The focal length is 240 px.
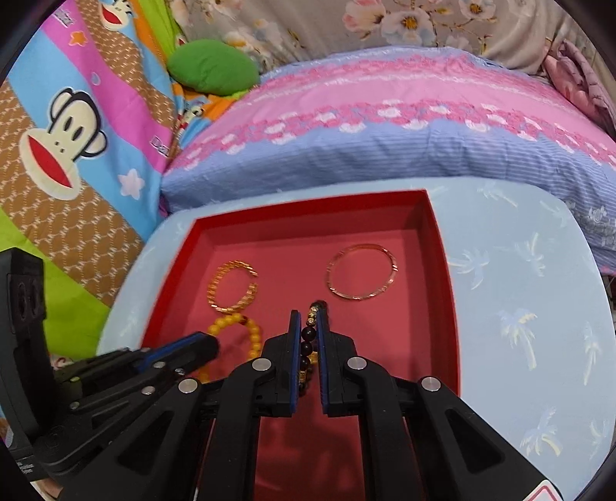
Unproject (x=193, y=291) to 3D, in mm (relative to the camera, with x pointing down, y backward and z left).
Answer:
(35, -237, 126)

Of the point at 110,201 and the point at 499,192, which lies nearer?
the point at 499,192

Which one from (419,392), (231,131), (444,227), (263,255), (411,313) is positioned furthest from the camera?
(231,131)

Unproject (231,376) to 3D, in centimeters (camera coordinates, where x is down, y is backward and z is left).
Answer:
(3.9, -7.0, 2.6)

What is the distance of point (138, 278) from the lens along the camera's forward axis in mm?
306

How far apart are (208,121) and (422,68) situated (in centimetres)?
63.4

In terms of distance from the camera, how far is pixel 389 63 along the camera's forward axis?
0.543 meters

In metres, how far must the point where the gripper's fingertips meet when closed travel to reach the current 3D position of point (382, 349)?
0.067

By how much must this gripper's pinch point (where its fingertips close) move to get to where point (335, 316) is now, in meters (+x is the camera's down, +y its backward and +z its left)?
(0.010, -0.058, -0.020)

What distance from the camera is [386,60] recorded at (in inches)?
22.33

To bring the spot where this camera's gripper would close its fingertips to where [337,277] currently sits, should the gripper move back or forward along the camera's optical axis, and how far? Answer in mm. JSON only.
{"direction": "forward", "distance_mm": 77}

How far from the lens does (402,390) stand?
6.6 centimetres

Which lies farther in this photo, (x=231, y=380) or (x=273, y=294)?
(x=273, y=294)

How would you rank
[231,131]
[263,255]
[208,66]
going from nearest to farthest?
[263,255]
[231,131]
[208,66]

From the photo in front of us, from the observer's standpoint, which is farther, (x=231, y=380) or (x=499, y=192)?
(x=499, y=192)

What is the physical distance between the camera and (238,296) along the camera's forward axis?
0.738 ft

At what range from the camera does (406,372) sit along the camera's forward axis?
14.4 cm

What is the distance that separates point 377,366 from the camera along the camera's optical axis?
75 mm

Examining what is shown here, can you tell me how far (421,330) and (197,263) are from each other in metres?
0.232

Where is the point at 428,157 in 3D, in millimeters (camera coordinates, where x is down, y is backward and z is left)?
(-130, -258, -152)

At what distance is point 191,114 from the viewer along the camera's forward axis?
1.704 feet

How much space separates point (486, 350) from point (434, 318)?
0.051 meters

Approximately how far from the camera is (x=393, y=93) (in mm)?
363

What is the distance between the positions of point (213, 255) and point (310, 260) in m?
0.124

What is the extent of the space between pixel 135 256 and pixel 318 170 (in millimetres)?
346

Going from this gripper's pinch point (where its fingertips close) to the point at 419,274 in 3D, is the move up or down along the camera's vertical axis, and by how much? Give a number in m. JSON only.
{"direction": "up", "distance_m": 0.023}

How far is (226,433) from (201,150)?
19.87 inches
